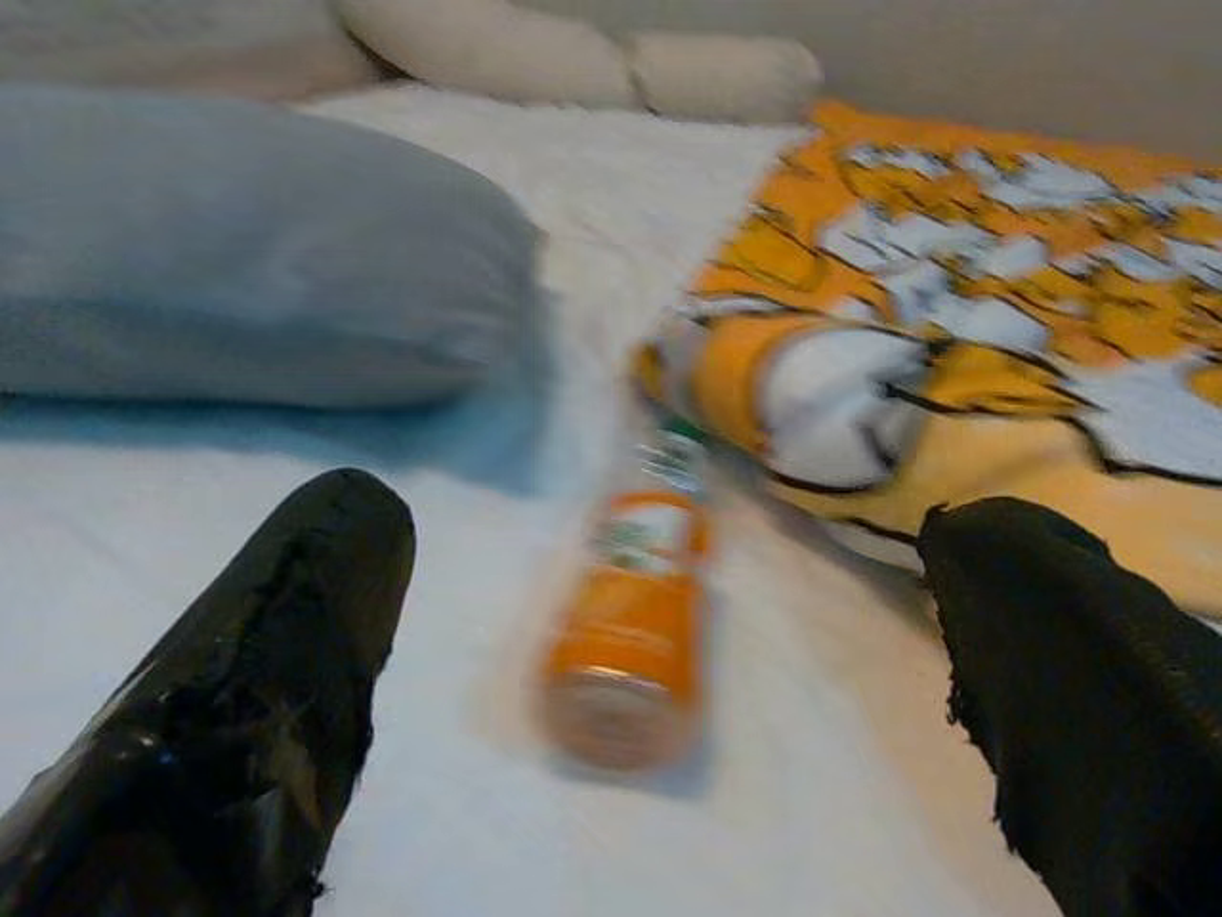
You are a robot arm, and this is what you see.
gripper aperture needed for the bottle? about 0.051 m
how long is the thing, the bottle about 0.106 m
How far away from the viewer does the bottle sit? about 0.270 m
